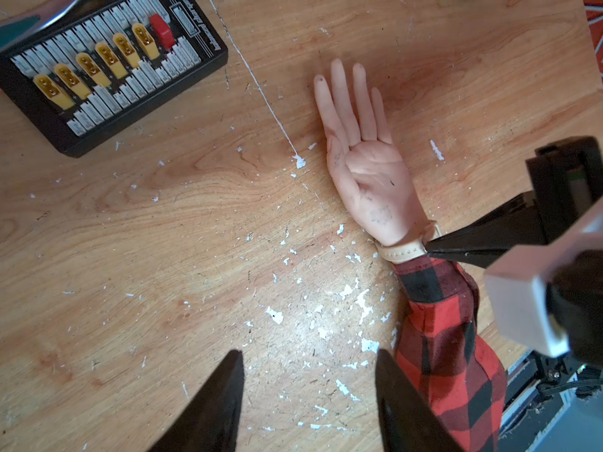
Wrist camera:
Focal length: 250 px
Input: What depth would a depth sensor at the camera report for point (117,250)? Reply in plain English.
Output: 8.1 in, roughly.
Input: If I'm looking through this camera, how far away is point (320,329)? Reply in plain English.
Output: It's 10.2 in away.
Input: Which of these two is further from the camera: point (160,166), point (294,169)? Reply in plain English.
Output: Point (294,169) is the more distant one.
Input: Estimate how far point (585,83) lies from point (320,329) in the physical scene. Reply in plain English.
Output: It comes to 21.6 in.
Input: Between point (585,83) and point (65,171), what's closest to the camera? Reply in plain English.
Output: Closer: point (65,171)
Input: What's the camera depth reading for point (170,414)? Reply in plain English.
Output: Close to 8.6 in.
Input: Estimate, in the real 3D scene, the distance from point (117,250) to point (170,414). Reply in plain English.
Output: Close to 5.3 in.
